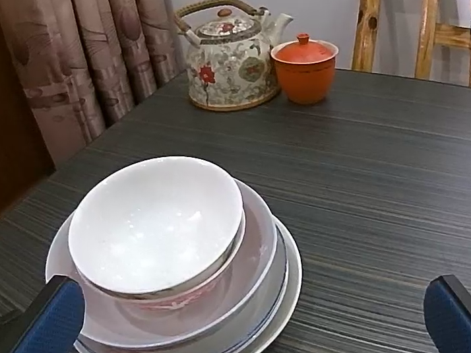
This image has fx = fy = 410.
<question>Would the claim 'the orange cup sits to the left of the floral teapot from the camera's view' be a mistake? Answer in JSON.</question>
<answer>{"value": "yes"}</answer>
<question>Should a rope on the white bowl @ column 155, row 229 be pulled leftwards to centre it in the frame? Answer in JSON.</question>
<answer>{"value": "no"}</answer>
<question>A lid slides in horizontally and hides the orange cup only after hiding the floral teapot. From which side of the image does it enter: right or left? Answer in JSON.</question>
<answer>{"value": "left"}</answer>
<question>Of the two upright gridlines in a rule-of-thirds overlay, which one, right or left, is closer to the white bowl @ column 155, row 229? Answer in JSON.</question>
<answer>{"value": "left"}</answer>
